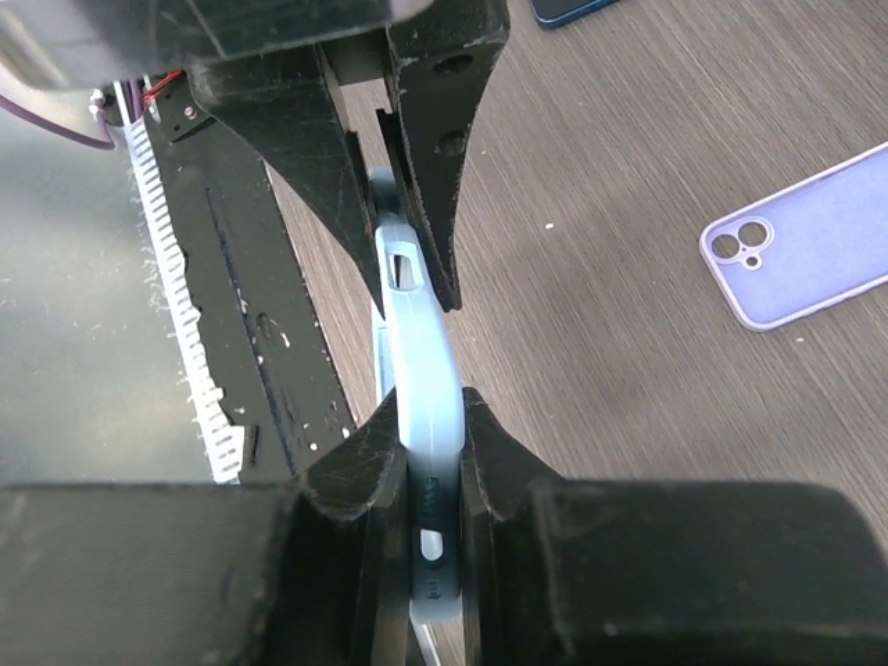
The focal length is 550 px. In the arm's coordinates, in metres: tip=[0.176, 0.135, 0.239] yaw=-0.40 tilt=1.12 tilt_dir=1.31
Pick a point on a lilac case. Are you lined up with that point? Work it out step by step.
Lilac case: at (806, 249)
Going straight down, the gripper lands at: (536, 433)
Gap right in the image: about 0.170 m
Gap up in the image: about 0.110 m
Image right, in the arm's axes = (cos(yaw), sin(yaw)) = (cos(-0.40), sin(-0.40)) = (0.921, -0.389)
Image up, in the arm's axes = (-sin(yaw), cos(yaw)) = (0.389, 0.921)
Move = gap right * image right + gap up * image up = 0.170 * (0.921, -0.389) + 0.110 * (0.389, 0.921) = (0.199, 0.035) m
Goal = tip + move = (0.176, 0.135) + (0.199, 0.035) = (0.375, 0.170) m
Length of the move = sqrt(0.199^2 + 0.035^2) = 0.202 m
Lined up (within 0.02 m)? 0.202 >= 0.02, so no
